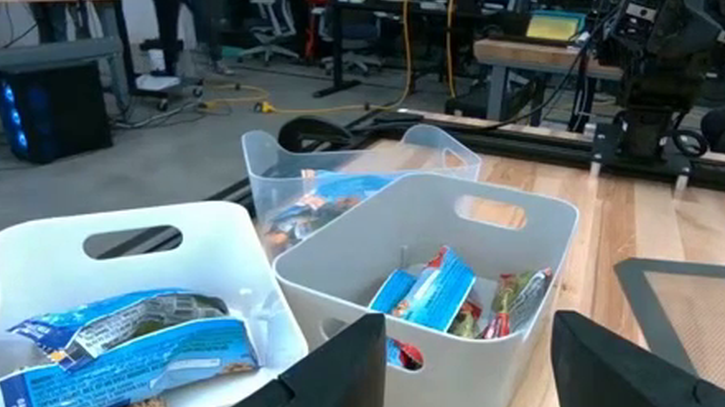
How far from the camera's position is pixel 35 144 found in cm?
306.8

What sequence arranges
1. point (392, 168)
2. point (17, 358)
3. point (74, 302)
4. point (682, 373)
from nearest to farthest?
point (682, 373) < point (17, 358) < point (74, 302) < point (392, 168)

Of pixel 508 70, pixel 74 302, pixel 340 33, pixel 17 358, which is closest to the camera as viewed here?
pixel 17 358

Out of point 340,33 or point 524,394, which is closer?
point 524,394

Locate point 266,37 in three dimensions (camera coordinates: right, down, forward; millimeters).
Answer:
(-969, -1701, 5781)

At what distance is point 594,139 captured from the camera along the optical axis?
71.4 centimetres

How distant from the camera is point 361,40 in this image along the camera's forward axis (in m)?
5.059

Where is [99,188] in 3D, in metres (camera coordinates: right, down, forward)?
(-1.275, -0.065, 2.778)

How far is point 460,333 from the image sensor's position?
13.48 inches

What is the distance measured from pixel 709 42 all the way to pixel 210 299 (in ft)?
1.460

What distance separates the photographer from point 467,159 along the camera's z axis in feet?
1.605

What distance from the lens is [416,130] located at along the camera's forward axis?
665mm

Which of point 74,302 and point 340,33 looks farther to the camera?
point 340,33

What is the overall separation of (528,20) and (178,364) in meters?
2.109

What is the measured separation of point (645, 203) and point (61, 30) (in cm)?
377.6

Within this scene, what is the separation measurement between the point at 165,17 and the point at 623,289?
414.7 centimetres

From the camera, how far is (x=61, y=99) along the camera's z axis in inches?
121.65

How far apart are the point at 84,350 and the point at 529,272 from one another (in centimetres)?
29.2

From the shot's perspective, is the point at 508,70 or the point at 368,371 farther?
the point at 508,70

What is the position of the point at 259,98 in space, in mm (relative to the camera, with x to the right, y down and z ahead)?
(-809, -836, 4483)

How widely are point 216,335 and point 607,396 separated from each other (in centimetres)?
26.9

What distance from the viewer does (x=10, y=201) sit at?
8.592ft

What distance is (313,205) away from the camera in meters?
0.487
